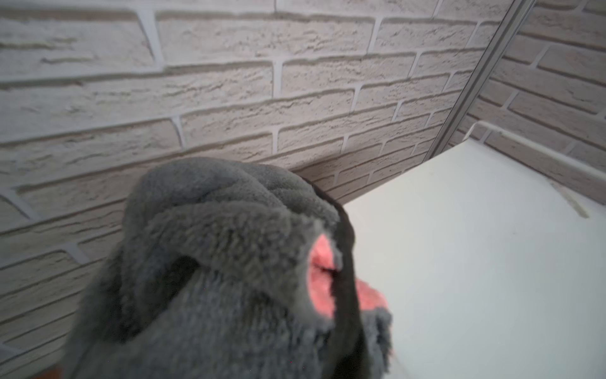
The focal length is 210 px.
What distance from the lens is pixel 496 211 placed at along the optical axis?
0.179 meters

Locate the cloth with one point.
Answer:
(222, 256)

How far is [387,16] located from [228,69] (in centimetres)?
25.6

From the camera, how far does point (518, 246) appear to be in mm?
156

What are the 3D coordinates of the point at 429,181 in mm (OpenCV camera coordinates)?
(123, -10, 199)

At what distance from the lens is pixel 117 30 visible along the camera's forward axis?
0.628 feet

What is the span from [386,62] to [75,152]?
0.464 meters

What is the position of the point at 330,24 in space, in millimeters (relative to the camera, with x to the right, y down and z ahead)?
(42, -214, 288)

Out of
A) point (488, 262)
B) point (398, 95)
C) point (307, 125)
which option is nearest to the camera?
point (488, 262)

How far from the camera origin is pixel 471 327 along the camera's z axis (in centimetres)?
11.7

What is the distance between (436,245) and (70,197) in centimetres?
38.3

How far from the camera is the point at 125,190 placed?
27.9 centimetres

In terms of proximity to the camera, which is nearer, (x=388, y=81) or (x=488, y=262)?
(x=488, y=262)

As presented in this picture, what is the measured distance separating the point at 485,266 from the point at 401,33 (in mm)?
371

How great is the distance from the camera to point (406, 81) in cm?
44.3

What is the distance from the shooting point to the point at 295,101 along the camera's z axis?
335 millimetres

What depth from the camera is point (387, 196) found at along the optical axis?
0.182 metres

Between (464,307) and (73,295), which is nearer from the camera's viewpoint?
(464,307)
